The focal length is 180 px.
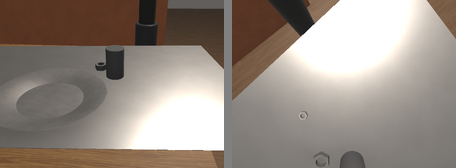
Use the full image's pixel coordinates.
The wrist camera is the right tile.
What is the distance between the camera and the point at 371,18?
29.4cm

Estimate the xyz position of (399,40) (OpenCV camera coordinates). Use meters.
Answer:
(0.090, -0.068, 0.293)

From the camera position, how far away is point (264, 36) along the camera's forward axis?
0.93 m

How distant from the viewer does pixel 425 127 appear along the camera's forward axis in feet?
0.95

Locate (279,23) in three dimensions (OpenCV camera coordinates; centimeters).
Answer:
(-31.0, -28.3, 91.9)

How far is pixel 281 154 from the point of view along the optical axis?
29.2 cm

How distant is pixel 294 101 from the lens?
294 millimetres

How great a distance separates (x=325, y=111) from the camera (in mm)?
293

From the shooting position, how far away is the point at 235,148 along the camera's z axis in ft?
0.96

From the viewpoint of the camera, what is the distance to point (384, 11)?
29.4 cm
